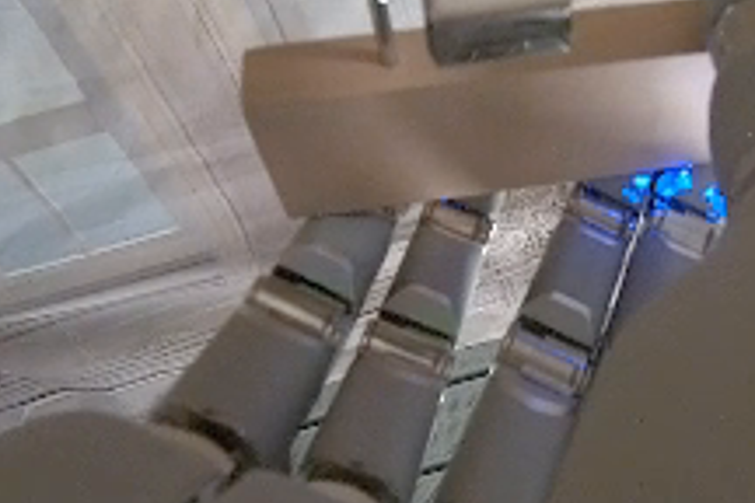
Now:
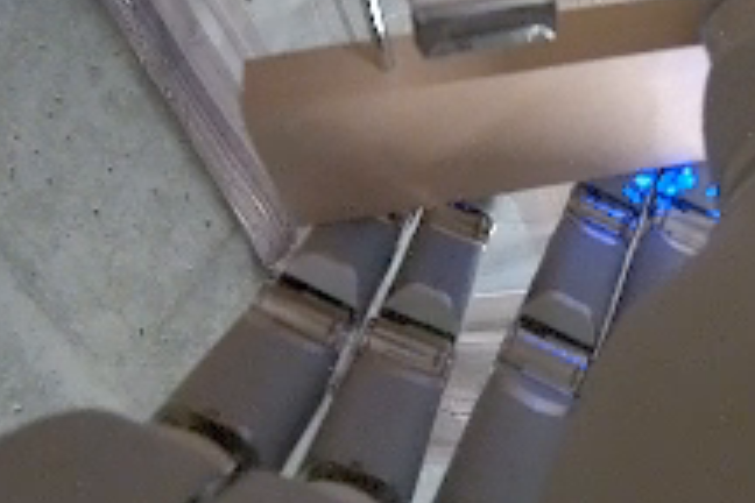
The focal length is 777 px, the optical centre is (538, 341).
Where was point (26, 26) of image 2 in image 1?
out of view
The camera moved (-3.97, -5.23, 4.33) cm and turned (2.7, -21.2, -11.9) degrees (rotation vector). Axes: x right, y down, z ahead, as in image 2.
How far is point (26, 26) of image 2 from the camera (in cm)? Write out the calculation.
Same point in image 1: out of view, so can't triangulate
Estimated depth ≈ 63.5 cm
